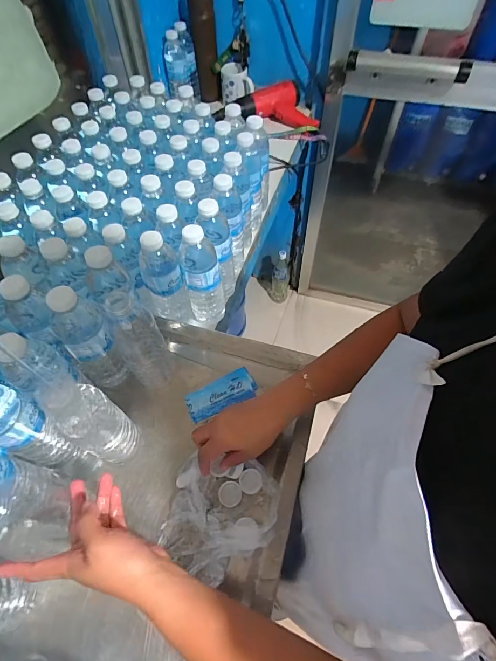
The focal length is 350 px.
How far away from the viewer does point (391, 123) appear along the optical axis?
1840mm

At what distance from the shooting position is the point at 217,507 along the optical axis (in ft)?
1.53

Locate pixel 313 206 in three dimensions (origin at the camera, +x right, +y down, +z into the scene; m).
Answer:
(0.236, -0.445, 1.262)

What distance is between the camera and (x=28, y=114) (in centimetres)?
64.9

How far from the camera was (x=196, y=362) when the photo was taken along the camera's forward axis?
0.58 m

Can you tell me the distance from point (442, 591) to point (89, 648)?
16.82 inches

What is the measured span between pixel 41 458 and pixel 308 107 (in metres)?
1.11

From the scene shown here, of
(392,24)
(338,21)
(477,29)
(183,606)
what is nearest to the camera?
(183,606)

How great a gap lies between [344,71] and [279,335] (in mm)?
989

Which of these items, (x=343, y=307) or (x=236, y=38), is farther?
(x=343, y=307)

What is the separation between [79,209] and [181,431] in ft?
1.36

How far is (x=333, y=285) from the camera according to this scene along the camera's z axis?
1737 millimetres

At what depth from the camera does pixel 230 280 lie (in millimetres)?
692

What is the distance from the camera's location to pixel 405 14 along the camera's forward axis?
2.699ft

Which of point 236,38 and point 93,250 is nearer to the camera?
point 93,250

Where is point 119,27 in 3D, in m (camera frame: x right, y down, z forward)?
(-0.329, -0.775, 0.899)

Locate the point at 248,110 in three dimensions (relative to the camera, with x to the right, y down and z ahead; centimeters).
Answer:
(0.2, -62.7, 99.9)

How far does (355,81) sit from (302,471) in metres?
0.98

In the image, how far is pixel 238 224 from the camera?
2.058ft

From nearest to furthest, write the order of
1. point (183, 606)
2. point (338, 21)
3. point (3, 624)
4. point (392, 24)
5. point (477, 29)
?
point (183, 606), point (3, 624), point (392, 24), point (338, 21), point (477, 29)

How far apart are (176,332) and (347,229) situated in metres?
1.67

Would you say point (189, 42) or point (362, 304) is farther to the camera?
point (362, 304)

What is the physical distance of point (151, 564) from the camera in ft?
1.02
